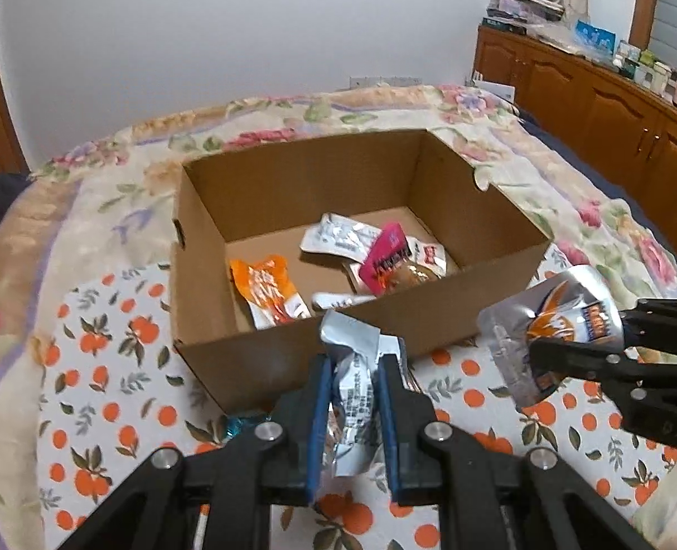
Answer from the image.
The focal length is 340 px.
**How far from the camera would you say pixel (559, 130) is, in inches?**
49.1 inches

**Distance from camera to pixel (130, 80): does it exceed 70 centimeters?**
yes

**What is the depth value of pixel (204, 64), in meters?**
1.295 meters

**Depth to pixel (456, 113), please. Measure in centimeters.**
86.2 centimeters

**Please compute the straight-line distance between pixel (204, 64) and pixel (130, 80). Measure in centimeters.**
37.2 centimeters

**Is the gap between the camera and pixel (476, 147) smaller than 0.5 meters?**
no

